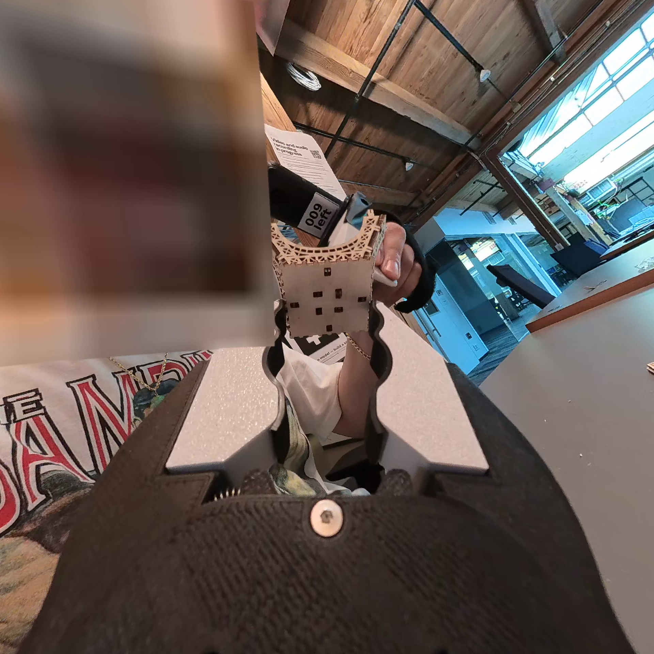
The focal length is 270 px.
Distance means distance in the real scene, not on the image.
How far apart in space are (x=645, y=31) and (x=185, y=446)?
6698mm

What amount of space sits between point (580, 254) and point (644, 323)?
3.311 meters

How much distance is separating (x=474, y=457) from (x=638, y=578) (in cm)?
10.9

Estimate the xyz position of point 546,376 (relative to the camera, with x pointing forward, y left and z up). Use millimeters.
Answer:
(349, -278, -63)

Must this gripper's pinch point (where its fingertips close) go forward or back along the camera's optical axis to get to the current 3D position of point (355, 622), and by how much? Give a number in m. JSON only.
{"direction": "back", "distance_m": 0.114}

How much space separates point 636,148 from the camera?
4320 millimetres

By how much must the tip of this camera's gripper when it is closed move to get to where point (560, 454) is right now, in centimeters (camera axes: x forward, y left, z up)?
(3.7, -16.2, -10.3)

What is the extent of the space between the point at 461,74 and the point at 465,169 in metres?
1.615

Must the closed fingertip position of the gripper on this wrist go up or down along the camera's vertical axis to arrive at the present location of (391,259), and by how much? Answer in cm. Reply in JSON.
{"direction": "up", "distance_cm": 3.7}

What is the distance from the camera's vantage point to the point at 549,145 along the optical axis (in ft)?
15.975

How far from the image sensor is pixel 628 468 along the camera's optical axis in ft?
0.492

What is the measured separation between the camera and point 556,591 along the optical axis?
0.136 ft

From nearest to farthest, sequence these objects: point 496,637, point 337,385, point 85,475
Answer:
point 496,637 < point 85,475 < point 337,385

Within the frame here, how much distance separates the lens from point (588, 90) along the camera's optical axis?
13.603ft

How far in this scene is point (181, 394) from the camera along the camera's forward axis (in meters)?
0.079

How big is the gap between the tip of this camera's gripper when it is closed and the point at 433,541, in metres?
0.119

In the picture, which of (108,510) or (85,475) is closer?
(108,510)

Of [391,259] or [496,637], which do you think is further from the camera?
[391,259]

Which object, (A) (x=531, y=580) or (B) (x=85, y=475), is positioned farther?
(B) (x=85, y=475)

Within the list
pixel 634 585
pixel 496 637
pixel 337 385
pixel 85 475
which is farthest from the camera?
pixel 337 385

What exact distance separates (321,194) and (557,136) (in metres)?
6.808

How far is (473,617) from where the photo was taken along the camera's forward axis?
0.129ft

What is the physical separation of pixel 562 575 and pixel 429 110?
4.443 metres

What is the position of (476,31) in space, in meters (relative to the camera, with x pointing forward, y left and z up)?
(2.944, -1.599, 3.170)

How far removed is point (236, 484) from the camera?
6.6 centimetres

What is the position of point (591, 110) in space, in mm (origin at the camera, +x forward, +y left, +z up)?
(4437, -4282, 3500)

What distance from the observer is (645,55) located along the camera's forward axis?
3880 mm
